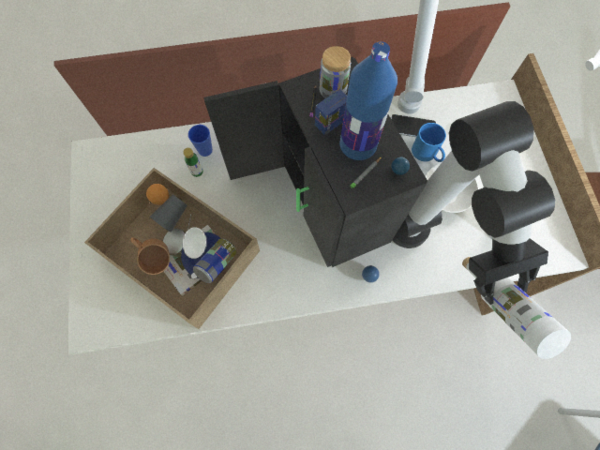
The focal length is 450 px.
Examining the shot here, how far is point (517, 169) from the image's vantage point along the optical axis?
0.83 metres

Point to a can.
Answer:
(174, 241)

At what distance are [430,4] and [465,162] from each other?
0.55 m

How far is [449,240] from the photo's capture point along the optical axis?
1424mm

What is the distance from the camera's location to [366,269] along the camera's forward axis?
1.34m

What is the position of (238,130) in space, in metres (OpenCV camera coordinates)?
(-0.171, -0.262, 1.242)

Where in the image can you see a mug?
[430,137]

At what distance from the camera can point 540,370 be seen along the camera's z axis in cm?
213.1

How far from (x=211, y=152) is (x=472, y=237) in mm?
909

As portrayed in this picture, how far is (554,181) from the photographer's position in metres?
1.50

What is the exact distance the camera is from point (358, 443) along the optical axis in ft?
6.63

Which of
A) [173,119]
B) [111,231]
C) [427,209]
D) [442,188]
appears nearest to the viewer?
[442,188]

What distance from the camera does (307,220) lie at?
1.40m

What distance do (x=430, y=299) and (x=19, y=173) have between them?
233.7 cm

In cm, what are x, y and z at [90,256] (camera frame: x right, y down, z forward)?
(-66.0, 9.9, 140.5)

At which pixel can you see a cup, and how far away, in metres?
(169, 213), 1.317 metres

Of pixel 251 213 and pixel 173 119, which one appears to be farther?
pixel 173 119

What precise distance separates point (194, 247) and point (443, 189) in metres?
0.73

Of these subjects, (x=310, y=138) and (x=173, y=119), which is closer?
(x=310, y=138)

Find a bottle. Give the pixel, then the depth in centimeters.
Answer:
[527, 319], 90.9 centimeters

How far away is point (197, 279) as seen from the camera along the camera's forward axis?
1357 millimetres
